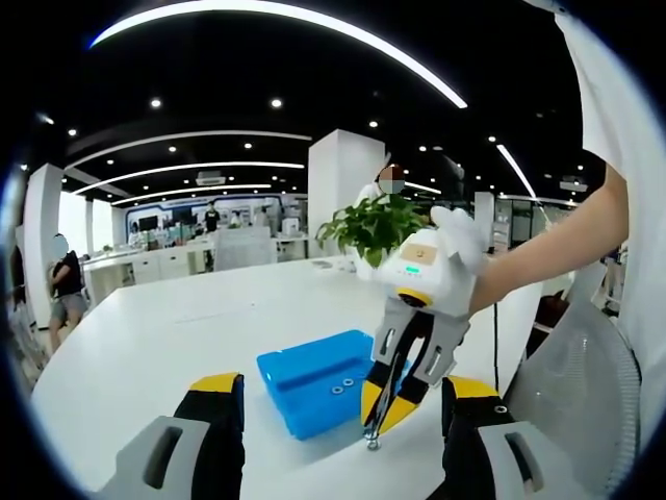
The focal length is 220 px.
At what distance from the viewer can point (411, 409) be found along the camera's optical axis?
16.0 cm

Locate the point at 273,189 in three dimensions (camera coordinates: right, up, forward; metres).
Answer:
(-1.728, 1.951, 4.740)

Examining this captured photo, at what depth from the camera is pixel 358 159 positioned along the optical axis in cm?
308.3

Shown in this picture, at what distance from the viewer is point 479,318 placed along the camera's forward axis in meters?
0.479

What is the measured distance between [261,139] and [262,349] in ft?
13.506

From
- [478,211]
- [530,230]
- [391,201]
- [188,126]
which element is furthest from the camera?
[478,211]

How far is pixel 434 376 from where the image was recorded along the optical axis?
0.164m

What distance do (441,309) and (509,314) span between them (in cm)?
50.9

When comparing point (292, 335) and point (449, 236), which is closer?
point (449, 236)

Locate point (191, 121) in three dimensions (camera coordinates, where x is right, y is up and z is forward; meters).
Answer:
(-2.217, 2.160, 2.011)

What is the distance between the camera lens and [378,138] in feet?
10.950

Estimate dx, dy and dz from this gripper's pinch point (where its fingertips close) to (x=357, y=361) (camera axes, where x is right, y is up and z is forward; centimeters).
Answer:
(1.4, -8.8, 22.3)

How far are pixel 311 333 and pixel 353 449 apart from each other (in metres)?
0.277

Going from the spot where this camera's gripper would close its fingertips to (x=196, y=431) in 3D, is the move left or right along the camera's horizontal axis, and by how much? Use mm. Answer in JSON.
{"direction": "left", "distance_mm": 53}

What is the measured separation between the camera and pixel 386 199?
75.8 cm

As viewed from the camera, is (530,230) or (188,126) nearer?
(188,126)

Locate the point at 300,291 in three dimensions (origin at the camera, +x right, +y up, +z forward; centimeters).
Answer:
(-15.2, -6.3, 71.5)

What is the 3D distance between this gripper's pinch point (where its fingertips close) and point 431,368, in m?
0.090

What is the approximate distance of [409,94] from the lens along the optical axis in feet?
6.574

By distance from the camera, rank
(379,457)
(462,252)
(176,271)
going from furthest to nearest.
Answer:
(176,271) > (379,457) > (462,252)

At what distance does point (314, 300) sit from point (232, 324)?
250 mm

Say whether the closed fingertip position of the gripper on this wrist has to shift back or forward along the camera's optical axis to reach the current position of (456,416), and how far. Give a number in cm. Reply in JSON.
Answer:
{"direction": "back", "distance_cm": 4.8}

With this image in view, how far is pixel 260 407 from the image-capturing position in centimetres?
23.1

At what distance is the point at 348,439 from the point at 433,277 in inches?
7.77

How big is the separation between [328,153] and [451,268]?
3.471 metres

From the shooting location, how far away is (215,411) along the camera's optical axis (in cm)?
6.1

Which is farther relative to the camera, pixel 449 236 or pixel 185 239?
pixel 185 239
